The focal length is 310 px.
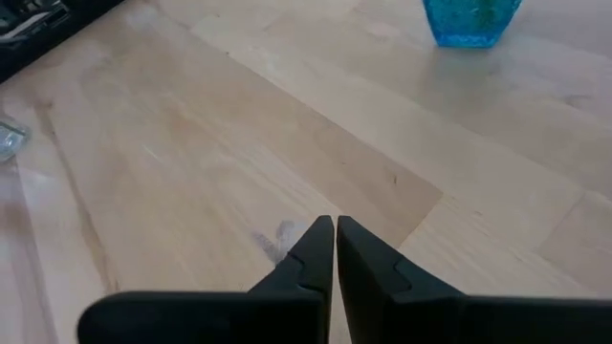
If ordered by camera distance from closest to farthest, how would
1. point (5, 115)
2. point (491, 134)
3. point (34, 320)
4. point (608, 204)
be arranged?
point (608, 204), point (491, 134), point (34, 320), point (5, 115)

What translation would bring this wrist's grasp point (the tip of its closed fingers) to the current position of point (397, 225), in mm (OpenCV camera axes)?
(41, 11, 69)

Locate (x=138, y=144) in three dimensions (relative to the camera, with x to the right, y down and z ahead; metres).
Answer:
(-0.157, -0.027, 0.283)

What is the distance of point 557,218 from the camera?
0.157 meters

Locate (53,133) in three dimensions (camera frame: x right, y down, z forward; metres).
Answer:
(-0.281, -0.044, 0.336)

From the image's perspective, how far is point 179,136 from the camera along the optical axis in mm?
273

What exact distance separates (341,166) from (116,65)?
1.096 feet

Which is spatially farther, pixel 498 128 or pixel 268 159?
pixel 268 159

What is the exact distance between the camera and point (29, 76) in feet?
1.411

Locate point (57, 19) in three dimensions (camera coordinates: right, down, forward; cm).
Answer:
(-37.1, -22.9, 45.3)

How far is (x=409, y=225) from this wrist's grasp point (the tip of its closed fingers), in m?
0.083

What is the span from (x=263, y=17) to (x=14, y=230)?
31.4 cm

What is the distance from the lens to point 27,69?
0.446 meters

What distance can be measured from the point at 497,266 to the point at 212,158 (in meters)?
0.204

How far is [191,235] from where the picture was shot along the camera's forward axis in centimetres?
21.4

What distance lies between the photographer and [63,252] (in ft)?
0.785

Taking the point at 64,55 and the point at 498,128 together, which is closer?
the point at 498,128

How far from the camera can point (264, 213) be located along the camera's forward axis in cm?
20.7

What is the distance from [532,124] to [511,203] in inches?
2.23

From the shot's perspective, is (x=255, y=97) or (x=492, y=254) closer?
(x=492, y=254)

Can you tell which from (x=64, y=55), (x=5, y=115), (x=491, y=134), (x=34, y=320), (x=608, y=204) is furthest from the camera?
(x=64, y=55)

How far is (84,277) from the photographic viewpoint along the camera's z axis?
8.70 inches

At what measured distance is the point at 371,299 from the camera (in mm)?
67

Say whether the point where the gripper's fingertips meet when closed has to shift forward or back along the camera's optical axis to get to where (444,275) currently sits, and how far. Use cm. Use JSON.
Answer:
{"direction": "forward", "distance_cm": 4.9}

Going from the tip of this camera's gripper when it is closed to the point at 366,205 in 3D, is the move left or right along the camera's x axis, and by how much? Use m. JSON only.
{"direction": "right", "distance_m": 0.026}

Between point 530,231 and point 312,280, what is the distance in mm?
149

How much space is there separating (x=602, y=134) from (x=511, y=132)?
0.045m
